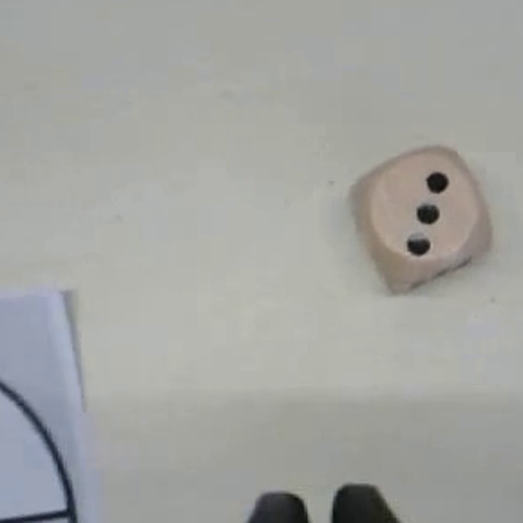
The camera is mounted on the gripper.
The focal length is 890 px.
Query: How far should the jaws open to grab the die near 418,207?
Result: 3.0 centimeters
